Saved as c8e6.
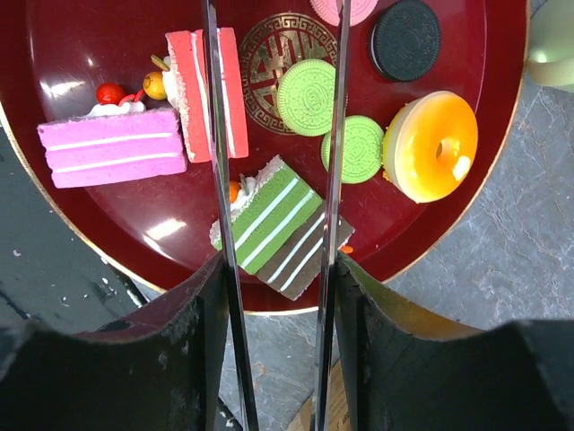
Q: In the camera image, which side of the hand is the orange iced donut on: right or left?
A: right
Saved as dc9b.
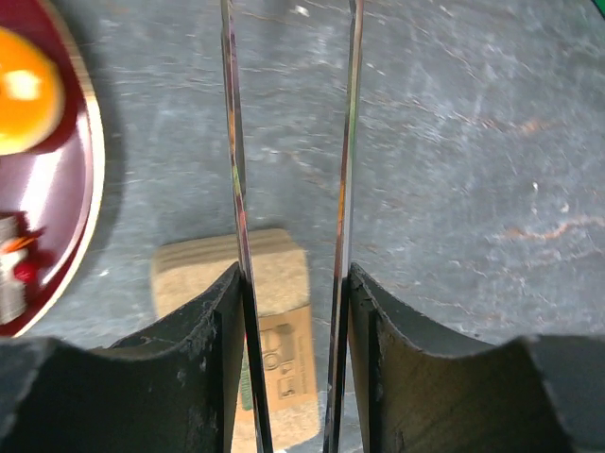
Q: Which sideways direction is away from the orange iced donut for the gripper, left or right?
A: right
